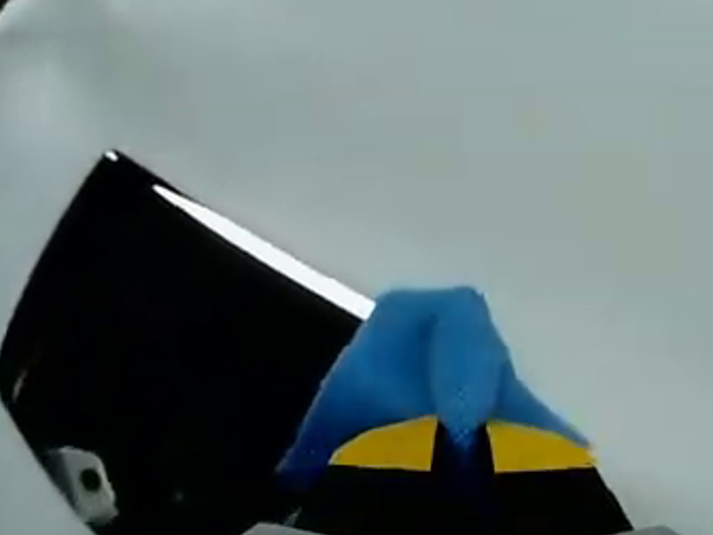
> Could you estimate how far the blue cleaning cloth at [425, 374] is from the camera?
The distance between the lens and the blue cleaning cloth at [425, 374] is 11.7 centimeters.
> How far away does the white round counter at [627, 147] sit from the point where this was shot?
In camera coordinates, the white round counter at [627, 147] has a depth of 15.6 centimeters.
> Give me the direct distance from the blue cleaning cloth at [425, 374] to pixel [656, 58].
From the blue cleaning cloth at [425, 374] to pixel [656, 58] it is 18.8 centimeters.
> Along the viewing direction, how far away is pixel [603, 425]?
Pixel [603, 425] has a depth from the camera of 12.8 centimeters.
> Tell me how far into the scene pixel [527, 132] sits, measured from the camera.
From where the picture was taken, pixel [527, 132] is about 16.9 centimeters away.
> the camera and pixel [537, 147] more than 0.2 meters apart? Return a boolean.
false
